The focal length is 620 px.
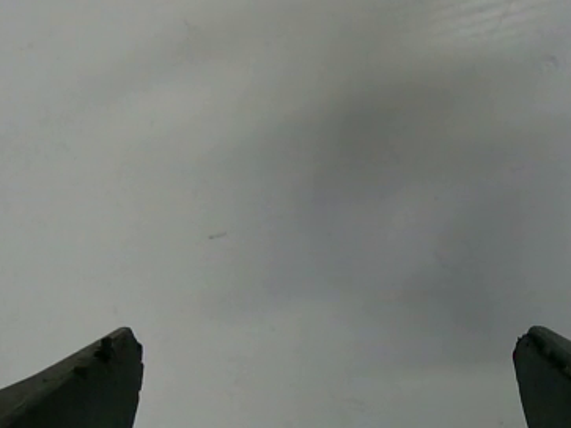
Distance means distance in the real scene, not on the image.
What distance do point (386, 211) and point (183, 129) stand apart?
89 millimetres

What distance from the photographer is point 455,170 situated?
0.22m

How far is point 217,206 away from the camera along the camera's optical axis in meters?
0.27

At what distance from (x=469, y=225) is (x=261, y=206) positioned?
0.276 feet

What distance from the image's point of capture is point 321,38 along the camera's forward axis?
0.22m

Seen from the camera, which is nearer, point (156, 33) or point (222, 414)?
point (156, 33)

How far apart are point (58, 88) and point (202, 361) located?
0.14 meters

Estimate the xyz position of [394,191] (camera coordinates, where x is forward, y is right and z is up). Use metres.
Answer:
(0.233, 0.041, 0.009)

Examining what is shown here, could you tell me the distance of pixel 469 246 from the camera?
0.750 ft

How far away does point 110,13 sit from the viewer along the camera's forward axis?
0.826 ft

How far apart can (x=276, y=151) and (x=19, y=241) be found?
152mm

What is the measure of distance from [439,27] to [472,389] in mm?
145

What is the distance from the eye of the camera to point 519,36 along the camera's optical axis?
0.20 m

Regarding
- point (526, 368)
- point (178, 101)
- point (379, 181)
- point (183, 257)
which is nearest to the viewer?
point (526, 368)

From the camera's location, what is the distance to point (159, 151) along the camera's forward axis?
266mm

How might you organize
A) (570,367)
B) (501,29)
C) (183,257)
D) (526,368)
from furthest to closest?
1. (183,257)
2. (501,29)
3. (526,368)
4. (570,367)

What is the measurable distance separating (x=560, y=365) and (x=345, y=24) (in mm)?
144

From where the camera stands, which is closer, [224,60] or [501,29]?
[501,29]

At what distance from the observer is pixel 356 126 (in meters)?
0.23

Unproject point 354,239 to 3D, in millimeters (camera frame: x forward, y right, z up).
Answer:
(246, 28, -10)

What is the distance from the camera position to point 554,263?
0.22m

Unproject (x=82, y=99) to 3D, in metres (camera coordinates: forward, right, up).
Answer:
(0.272, -0.086, 0.048)

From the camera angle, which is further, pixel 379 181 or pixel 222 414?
pixel 222 414
